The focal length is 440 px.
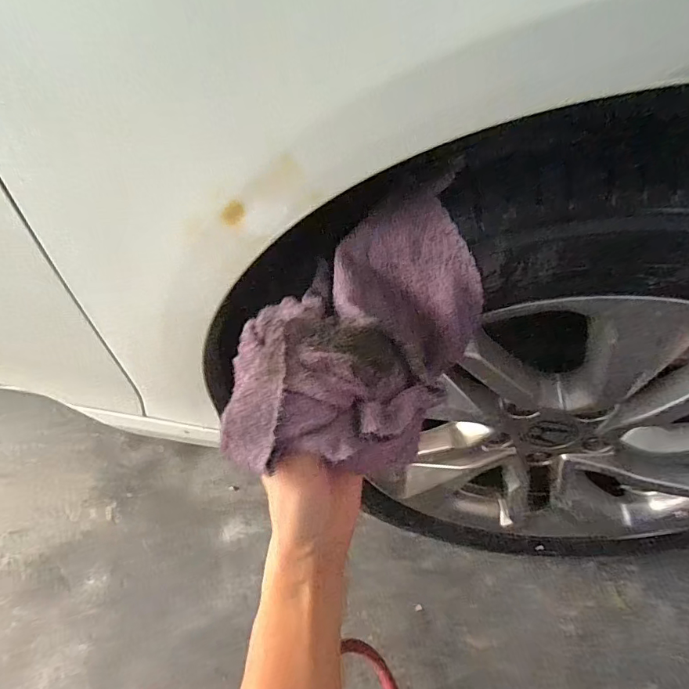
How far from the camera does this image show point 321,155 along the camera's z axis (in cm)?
25.1

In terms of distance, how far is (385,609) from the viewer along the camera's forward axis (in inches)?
25.91

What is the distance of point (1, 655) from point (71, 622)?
0.319 feet

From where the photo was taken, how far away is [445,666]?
616 millimetres

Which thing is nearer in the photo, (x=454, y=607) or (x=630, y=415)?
(x=630, y=415)

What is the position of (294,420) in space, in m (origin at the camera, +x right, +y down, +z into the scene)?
(-0.029, 0.044, 0.256)

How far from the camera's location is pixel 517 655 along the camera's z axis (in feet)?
2.034

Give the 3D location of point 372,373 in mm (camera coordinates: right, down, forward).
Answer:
(18, 18, 284)

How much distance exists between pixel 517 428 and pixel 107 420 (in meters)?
0.556

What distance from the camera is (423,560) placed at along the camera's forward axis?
69.9 centimetres

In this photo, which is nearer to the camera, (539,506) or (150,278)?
(150,278)

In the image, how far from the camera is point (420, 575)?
68.6cm

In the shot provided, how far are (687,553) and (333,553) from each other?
2.324 feet

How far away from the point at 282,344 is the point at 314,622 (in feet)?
0.580

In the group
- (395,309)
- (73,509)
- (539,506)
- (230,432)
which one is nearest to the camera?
(230,432)

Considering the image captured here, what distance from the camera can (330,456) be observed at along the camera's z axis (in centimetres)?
25.8

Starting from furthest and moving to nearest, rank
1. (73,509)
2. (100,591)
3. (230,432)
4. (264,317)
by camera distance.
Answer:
(73,509) → (100,591) → (264,317) → (230,432)

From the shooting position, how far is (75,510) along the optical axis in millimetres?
764

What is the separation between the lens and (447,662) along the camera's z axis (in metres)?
0.619

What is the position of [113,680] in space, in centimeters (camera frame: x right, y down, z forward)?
(-31.5, 45.9, 60.7)

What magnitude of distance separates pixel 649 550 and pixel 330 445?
28.13 inches

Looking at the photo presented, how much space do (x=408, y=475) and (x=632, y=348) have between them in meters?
0.332
